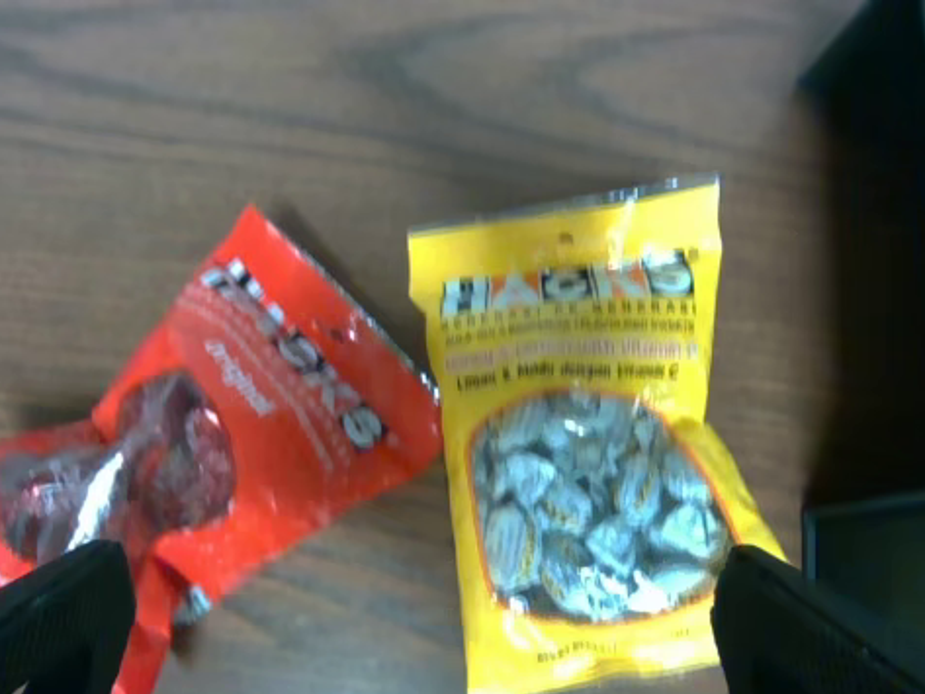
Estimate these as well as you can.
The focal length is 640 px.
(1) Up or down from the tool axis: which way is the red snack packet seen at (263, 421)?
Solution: Down.
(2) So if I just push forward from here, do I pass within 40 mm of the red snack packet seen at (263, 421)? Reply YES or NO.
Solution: NO.
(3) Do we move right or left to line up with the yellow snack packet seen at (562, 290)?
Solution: Right.
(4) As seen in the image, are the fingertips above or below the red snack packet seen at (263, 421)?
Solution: Below.
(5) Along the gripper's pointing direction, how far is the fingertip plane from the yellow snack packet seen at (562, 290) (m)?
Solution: 0.140 m.
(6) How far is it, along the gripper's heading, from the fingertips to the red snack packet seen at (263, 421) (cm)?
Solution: 10.3 cm.
